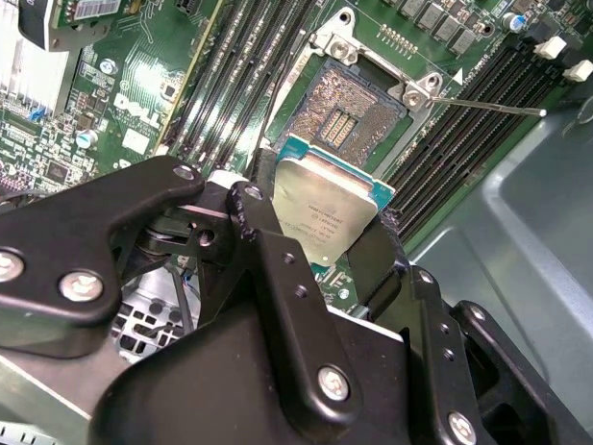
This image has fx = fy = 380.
1. The spot at [104, 256] — depth (centimetres)? Roughly is fine. Answer in JSON.
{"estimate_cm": 7}
2. How far does the spot at [104, 256] sit from the spot at [39, 190] (centimetres)? Roughly is fine. Answer in JSON.
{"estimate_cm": 22}
3. The spot at [318, 159] — depth (centimetres)? Roughly is fine. Answer in JSON.
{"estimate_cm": 13}
4. How much further away from here is the spot at [39, 190] than the spot at [352, 31] (centimetres)? Roughly is fine. Answer in JSON.
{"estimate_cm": 5}
5. Checking: how far is the spot at [103, 84] from my camera right now (centimetres)? Roughly is fine. Answer in JSON.
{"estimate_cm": 20}
6. How much distance lies between the spot at [336, 53] and the spot at [318, 159], point to point (centimetres)? Roughly is fine. Answer in JSON.
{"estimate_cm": 8}
7. Please give distance of the spot at [185, 79] from the spot at [103, 84]. Measure in centimetres. Roughly is fine. Answer in JSON.
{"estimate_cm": 5}
8. Please tell me the depth of the spot at [336, 53] as seen from the camera. Measure in centimetres. Roughly is fine. Answer in JSON.
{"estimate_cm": 19}
